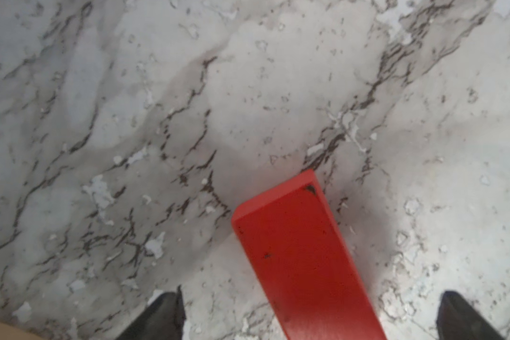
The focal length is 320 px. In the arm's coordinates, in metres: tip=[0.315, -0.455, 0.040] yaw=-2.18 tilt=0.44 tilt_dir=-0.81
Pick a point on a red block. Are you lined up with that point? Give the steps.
Red block: at (306, 277)
Spot straight below the gripper: (302, 300)
Error right in the image ≈ 0.001 m
Error up in the image ≈ 0.007 m
Image right, in the arm's axes = (cos(yaw), sin(yaw)) = (cos(-2.18), sin(-2.18)) = (-0.572, -0.820)
Image up, in the arm's axes = (-sin(yaw), cos(yaw)) = (0.820, -0.572)
Move = error right × image right + error up × image up = 0.001 × (-0.572, -0.820) + 0.007 × (0.820, -0.572) = (0.005, -0.005) m
Target = tip + move = (0.315, -0.455) + (0.005, -0.005) = (0.320, -0.460) m
Length of the move = √(0.005² + (-0.005)²) = 0.007 m
Lined up (within 0.02 m)? 0.007 < 0.02, so yes
